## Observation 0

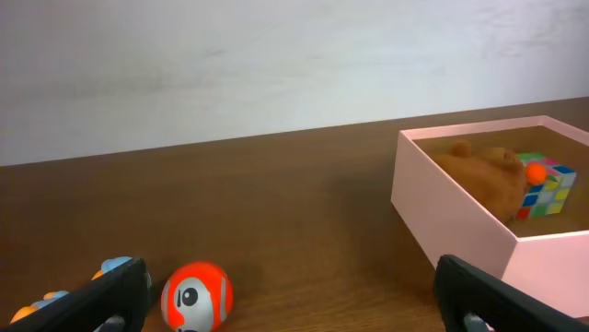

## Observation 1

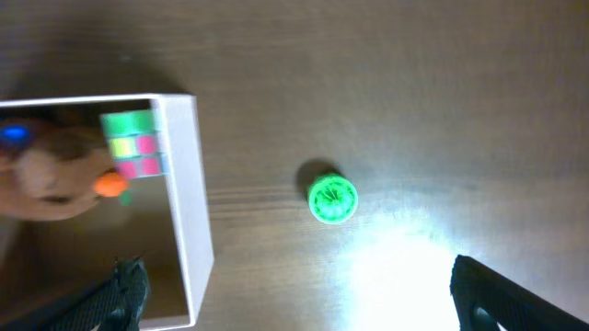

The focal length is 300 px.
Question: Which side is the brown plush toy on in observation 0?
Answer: right

